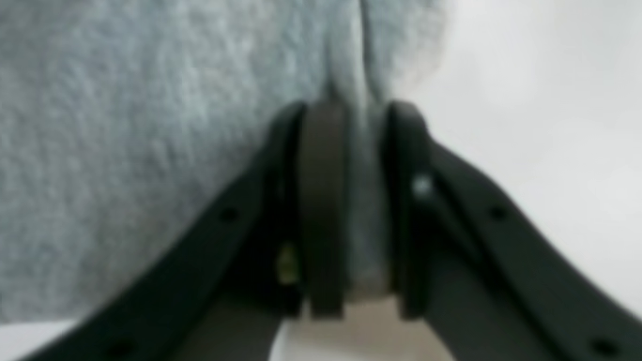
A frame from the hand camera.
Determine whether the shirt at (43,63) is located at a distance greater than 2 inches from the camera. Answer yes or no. yes
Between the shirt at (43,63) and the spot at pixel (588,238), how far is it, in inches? approximately 4.9 inches
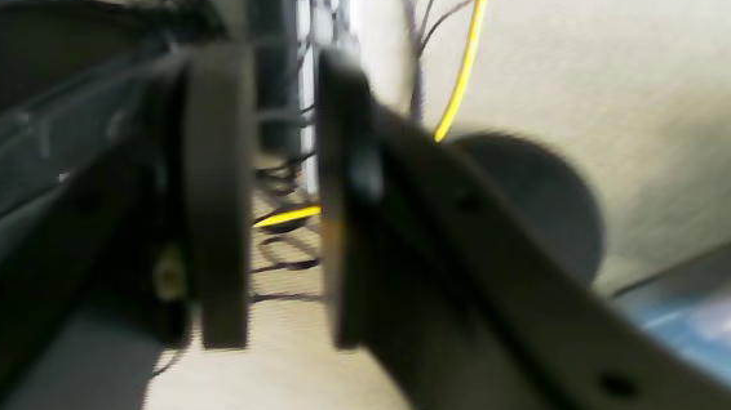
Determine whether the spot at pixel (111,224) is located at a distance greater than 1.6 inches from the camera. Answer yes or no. yes
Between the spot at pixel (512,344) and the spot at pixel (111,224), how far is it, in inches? approximately 1.7 inches
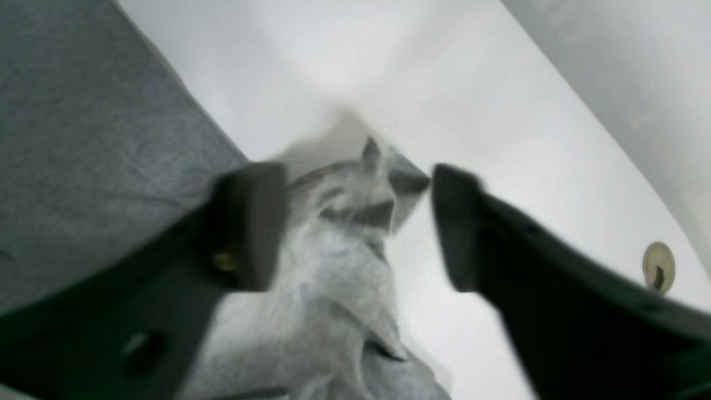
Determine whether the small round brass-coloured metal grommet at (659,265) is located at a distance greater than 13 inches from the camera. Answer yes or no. yes
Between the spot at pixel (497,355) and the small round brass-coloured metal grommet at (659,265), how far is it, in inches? approximately 12.6 inches
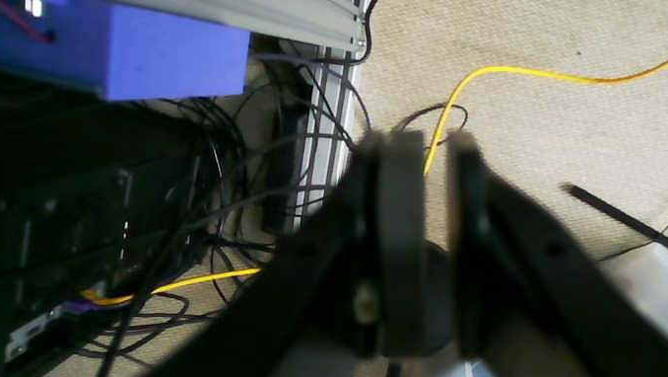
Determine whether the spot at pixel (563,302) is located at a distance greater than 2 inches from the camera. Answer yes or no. yes
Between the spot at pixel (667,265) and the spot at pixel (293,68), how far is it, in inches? approximately 26.0 inches
